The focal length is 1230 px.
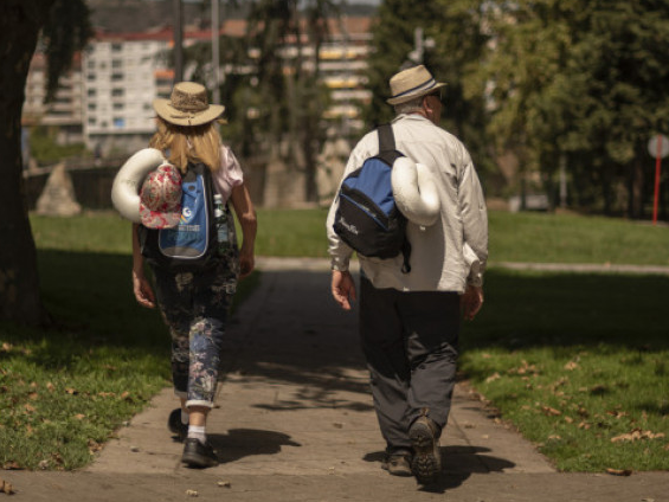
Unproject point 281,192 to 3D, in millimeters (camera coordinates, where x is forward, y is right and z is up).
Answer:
(56224, -2446, 2691)

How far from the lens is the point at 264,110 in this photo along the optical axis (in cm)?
4848

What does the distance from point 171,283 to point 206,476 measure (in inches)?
37.7

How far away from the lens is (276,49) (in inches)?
1853

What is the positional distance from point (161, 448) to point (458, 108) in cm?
5880

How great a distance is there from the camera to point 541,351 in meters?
10.2

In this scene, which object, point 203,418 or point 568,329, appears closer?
point 203,418

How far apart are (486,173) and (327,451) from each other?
199ft

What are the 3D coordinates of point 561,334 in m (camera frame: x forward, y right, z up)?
(11.09, 2.04, -0.75)

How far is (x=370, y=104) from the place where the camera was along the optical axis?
68591mm

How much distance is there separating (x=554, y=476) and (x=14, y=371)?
354 cm

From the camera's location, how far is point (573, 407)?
7877 millimetres

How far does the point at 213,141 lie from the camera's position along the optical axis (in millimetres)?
5939

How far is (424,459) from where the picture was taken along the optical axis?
567 centimetres

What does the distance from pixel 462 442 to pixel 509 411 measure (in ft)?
3.45

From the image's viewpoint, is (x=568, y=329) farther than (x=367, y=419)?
Yes

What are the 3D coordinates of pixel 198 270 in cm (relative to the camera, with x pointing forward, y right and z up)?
(589, -66, -9)

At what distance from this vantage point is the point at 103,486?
5505 millimetres

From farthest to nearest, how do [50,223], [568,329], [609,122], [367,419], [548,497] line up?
[609,122], [50,223], [568,329], [367,419], [548,497]

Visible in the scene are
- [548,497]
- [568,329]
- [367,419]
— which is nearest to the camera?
[548,497]

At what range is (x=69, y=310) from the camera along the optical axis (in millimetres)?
11290

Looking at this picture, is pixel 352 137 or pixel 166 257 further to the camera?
pixel 352 137

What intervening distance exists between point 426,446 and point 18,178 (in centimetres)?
520
